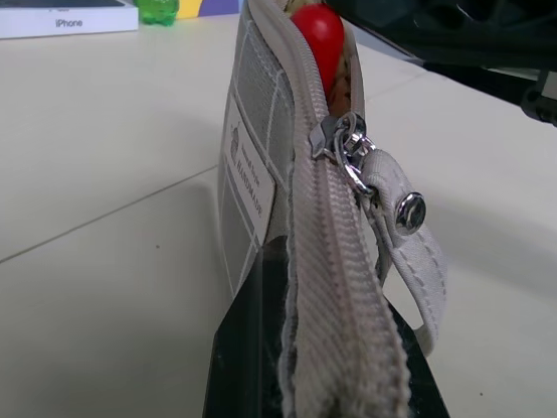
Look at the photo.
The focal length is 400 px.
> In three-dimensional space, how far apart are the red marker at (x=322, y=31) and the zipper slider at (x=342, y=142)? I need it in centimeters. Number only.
3.8
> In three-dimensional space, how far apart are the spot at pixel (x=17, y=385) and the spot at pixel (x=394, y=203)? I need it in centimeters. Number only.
14.6
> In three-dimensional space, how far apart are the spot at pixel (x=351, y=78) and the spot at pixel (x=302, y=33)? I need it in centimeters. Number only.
1.6
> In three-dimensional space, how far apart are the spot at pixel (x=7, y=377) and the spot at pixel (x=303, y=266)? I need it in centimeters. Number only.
13.7
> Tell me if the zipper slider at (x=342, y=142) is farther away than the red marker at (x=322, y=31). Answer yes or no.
No
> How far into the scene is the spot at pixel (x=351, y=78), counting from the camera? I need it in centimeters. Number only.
10.0
